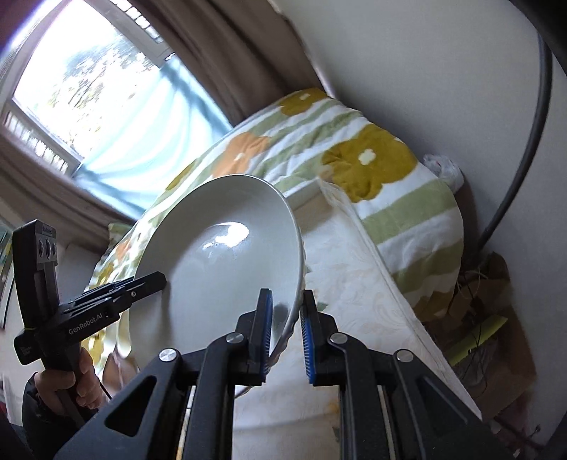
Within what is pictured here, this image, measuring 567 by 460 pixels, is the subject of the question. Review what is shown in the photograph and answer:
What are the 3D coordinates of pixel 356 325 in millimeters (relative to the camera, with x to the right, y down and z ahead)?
(76, 89, 210)

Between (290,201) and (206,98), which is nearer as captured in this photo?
(290,201)

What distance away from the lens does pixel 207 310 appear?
16.1 centimetres

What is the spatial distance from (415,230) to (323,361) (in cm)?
41.7

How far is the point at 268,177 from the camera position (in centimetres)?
71.2

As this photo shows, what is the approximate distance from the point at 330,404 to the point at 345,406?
0.182m

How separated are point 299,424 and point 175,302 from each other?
19.0cm

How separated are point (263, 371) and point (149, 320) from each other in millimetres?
159

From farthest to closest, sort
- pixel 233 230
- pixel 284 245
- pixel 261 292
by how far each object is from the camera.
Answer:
pixel 233 230
pixel 284 245
pixel 261 292

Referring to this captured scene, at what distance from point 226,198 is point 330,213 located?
0.154 meters

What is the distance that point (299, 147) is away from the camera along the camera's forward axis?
0.697 metres

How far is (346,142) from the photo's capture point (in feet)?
1.948

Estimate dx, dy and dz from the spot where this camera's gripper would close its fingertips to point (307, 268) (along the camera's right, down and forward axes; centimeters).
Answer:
(2.7, -0.2, 14.2)

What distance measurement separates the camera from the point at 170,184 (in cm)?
108.8

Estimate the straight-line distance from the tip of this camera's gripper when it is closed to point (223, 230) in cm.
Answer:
8.5

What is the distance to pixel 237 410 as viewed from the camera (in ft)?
0.719

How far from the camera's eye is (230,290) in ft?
0.515

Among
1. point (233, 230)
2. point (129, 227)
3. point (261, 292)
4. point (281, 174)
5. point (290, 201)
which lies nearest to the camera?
point (261, 292)

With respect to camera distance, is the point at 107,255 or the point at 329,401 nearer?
the point at 329,401

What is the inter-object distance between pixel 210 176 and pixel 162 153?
0.658 meters

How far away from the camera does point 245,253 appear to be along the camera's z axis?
15.9 cm

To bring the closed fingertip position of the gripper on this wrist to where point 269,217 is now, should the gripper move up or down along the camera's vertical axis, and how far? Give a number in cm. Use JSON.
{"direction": "up", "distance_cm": 5.3}

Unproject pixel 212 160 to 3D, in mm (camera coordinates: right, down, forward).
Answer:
(-344, -383, 940)

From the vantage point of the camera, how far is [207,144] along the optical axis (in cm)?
128.4

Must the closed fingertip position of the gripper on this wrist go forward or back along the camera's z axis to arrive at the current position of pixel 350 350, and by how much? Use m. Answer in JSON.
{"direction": "back", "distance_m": 0.061}

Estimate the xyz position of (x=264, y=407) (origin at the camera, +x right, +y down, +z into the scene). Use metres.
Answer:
(-0.025, 0.204, 0.209)

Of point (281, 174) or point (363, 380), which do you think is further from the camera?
point (281, 174)
